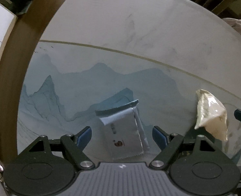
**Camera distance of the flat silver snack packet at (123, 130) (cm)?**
about 16.2 centimeters

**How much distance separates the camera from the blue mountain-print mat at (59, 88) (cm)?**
about 18.3 centimeters

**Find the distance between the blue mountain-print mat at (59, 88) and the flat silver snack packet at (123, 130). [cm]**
about 12.4 centimeters

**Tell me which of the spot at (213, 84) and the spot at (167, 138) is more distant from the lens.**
the spot at (213, 84)

